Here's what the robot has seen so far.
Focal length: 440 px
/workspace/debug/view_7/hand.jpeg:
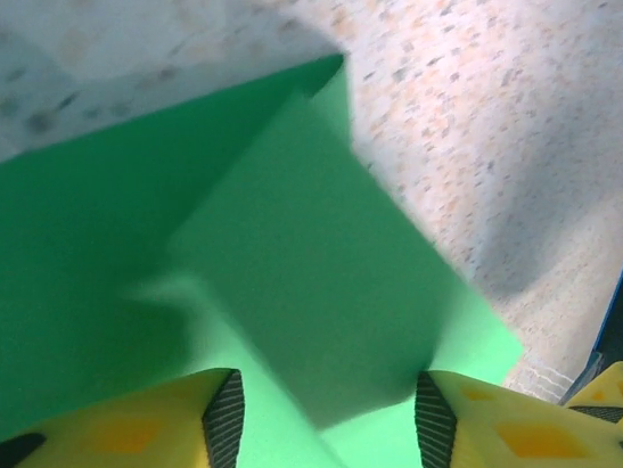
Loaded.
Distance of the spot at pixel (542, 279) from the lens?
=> About 26.9 centimetres
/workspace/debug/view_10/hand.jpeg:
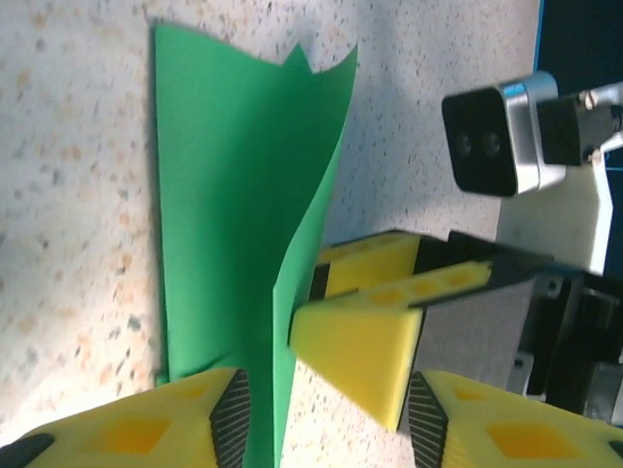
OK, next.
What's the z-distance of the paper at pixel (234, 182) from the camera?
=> About 14.5 centimetres
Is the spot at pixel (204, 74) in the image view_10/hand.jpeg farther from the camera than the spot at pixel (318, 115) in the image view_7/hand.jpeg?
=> Yep
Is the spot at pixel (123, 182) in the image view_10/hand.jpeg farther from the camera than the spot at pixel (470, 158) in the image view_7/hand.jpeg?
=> Nope
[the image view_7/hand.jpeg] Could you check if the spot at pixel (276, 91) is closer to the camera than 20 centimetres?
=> Yep
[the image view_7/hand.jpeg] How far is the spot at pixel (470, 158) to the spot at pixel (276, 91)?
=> About 9.2 centimetres
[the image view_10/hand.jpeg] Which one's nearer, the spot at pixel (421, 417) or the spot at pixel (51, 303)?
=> The spot at pixel (421, 417)
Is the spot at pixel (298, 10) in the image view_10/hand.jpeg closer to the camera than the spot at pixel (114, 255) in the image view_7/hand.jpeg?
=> Nope
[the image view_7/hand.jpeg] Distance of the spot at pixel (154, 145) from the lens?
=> About 7.3 centimetres
